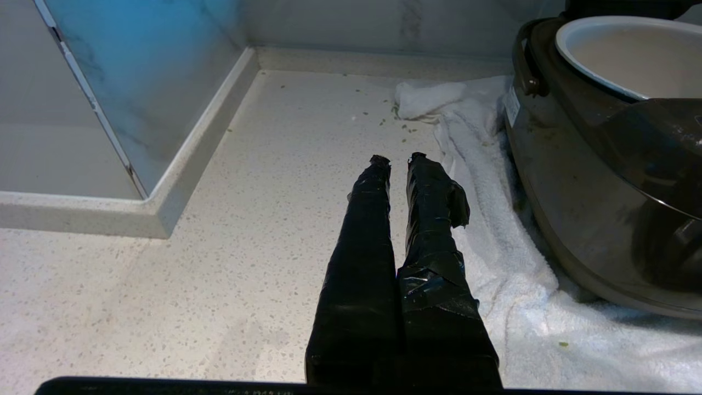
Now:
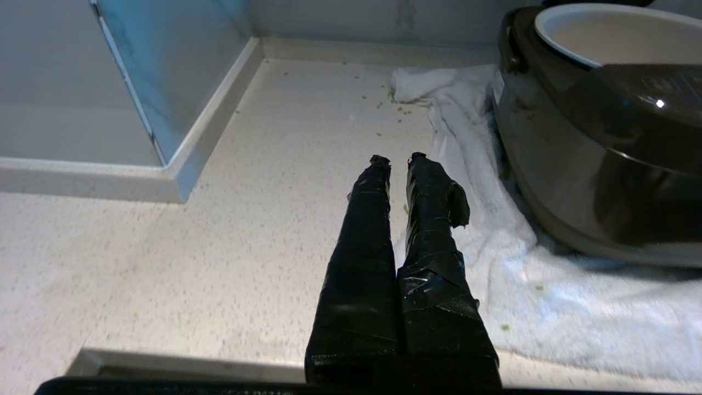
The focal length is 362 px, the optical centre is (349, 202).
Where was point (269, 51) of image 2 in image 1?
[265, 62]
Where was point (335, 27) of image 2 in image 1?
[335, 37]
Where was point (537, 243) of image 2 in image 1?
[559, 289]
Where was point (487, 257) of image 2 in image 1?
[503, 306]
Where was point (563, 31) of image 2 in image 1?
[585, 47]
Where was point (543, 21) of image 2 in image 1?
[564, 36]
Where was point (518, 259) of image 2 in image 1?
[538, 307]
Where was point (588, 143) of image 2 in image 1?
[626, 189]
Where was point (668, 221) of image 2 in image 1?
out of view
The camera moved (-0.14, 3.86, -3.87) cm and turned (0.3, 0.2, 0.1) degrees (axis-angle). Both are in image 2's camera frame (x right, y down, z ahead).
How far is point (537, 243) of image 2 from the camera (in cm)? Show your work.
Match in image 1: (559, 289)
Lens distortion: small
Without the rotation = (559, 289) rotated by (-0.3, -0.2, -0.1) degrees = (558, 290)
Parallax in y = 290 - 243 = 47 px
Pixels from centre = 290 - 202 = 88 px
Depth = (focal length × move down - pixels from centre × move ahead) / parallax = (362 × 3.86 - 88 × (-3.87)) / 47 = (1397.32 - (-340.56)) / 47 = 1737.88 / 47 = 37.0 cm
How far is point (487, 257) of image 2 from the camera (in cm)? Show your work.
Match in image 1: (503, 306)
Lens distortion: small
Without the rotation = (503, 306) rotated by (-0.3, -0.2, -0.1) degrees = (502, 308)
Parallax in y = 308 - 257 = 51 px
Pixels from centre = 308 - 202 = 106 px
Depth = (focal length × move down - pixels from centre × move ahead) / parallax = (362 × 3.86 - 106 × (-3.87)) / 51 = (1397.32 - (-410.22)) / 51 = 1807.54 / 51 = 35.4 cm
